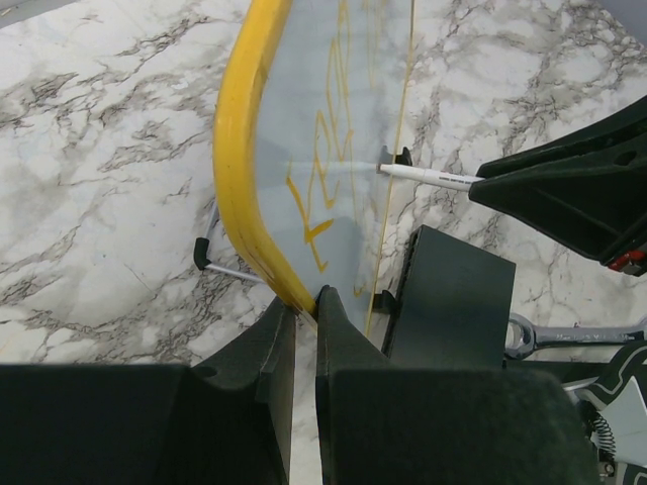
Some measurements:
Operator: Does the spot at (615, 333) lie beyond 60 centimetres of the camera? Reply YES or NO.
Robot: NO
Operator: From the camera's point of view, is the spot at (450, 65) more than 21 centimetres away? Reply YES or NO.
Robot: YES
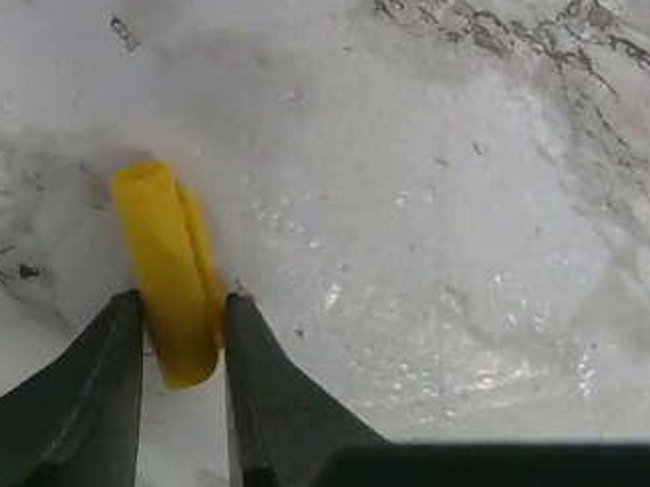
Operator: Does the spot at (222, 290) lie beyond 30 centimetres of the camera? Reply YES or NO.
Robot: NO
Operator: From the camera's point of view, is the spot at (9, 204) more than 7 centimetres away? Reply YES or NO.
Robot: YES
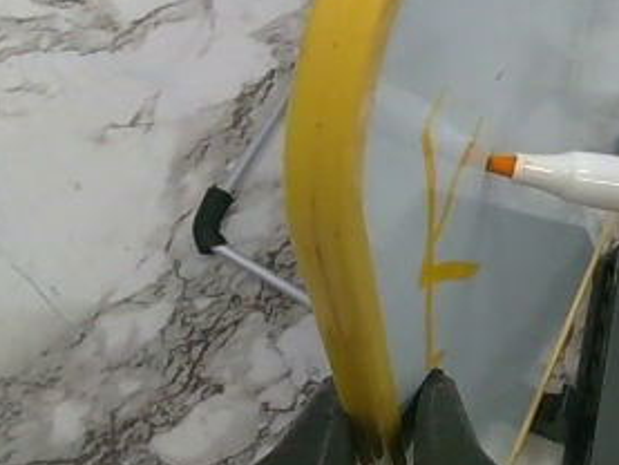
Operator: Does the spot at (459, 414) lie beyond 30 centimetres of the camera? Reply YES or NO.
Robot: NO
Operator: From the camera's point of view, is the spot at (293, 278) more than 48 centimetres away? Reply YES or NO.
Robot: NO
